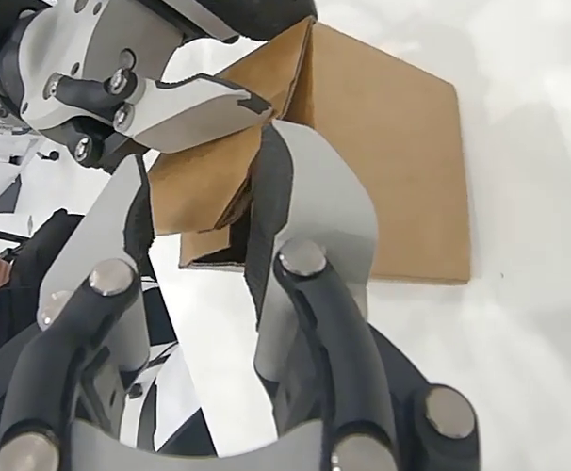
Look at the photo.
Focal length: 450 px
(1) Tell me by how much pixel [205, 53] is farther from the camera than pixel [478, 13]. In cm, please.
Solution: Roughly 15.7 cm.
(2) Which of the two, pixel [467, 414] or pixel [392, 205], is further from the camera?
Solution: Pixel [392, 205].
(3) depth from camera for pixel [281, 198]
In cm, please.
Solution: Roughly 10.0 cm.
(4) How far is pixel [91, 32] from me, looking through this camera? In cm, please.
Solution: Roughly 16.7 cm.
